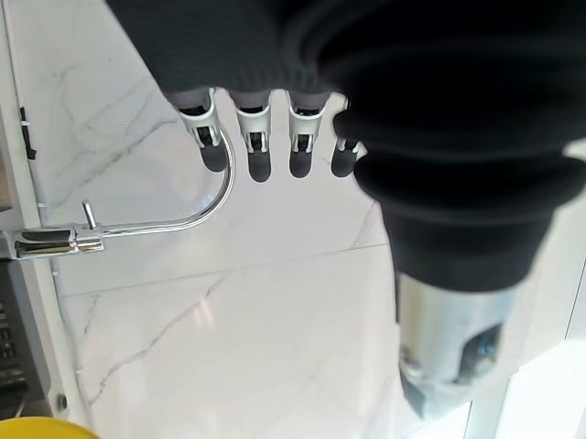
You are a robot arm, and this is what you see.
Work out how far point (189, 401) is from the camera's viewpoint. Roughly is fine.
Answer: 68 centimeters
What's the range from the camera to point (388, 147)? Roughly is fine.
Answer: 6 centimeters
Please estimate how far point (463, 303) lies from point (259, 311). Roughly is fine.
Answer: 68 centimeters
Could you estimate how far point (52, 206) is from the camera? Roughly is fine.
Answer: 48 centimeters
